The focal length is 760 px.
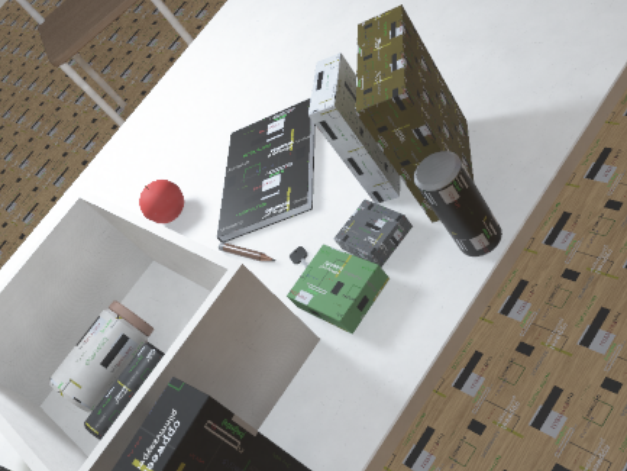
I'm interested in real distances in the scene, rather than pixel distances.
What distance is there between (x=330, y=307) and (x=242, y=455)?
23.0cm

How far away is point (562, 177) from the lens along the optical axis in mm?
904

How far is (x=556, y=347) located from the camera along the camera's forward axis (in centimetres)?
150.5

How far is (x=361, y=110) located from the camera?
2.661ft

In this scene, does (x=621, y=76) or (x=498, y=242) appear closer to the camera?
(x=498, y=242)

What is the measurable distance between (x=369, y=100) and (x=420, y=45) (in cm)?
14.6

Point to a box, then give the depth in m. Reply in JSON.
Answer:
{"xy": [338, 287], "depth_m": 0.920}

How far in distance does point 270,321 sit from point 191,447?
0.210 meters

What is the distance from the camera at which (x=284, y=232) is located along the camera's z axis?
108.2cm

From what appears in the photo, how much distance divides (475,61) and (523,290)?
0.682 m

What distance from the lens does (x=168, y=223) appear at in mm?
1246

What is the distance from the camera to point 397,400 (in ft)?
2.699

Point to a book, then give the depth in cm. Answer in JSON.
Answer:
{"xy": [268, 173], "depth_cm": 115.9}

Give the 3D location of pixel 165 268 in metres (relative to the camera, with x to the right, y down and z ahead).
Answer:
(-0.228, 0.051, 1.173)

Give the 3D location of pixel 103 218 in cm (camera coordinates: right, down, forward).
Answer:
(-31.1, -2.6, 112.7)

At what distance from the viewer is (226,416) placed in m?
0.713

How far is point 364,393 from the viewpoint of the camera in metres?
0.851
